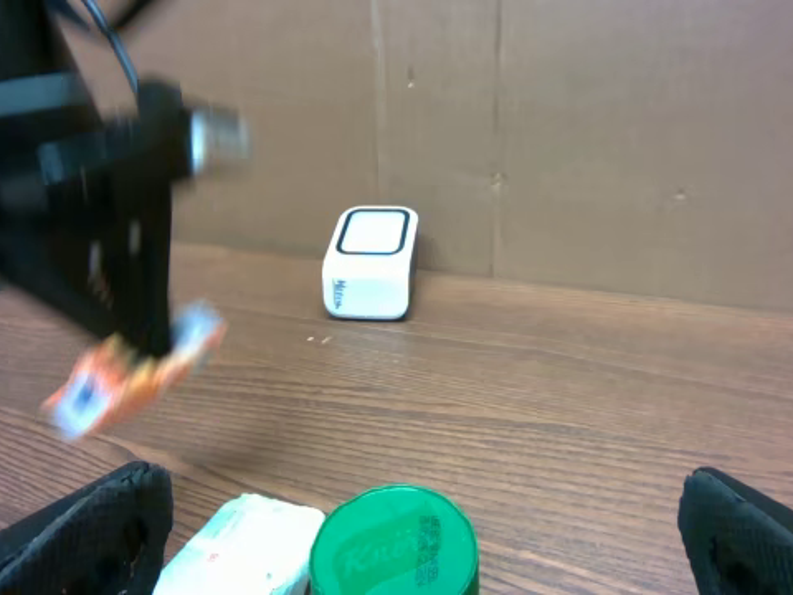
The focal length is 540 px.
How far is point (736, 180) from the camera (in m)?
0.52
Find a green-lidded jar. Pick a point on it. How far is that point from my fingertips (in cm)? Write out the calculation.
Where the fingertips would meet: pixel (425, 491), depth ≈ 9.5 cm
Green-lidded jar: pixel (395, 546), depth ≈ 20.6 cm
Ahead = object depth − fingertip depth = 20.6 − 9.5 = 11.1 cm
Right of the fingertips ≈ -1.2 cm
Down from the fingertips ≈ 6.2 cm
Total distance = √(ahead² + right² + down²) = √(11.1² + (-1.2)² + 6.2²) = 12.8 cm
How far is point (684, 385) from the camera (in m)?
0.44
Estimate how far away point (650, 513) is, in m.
0.32
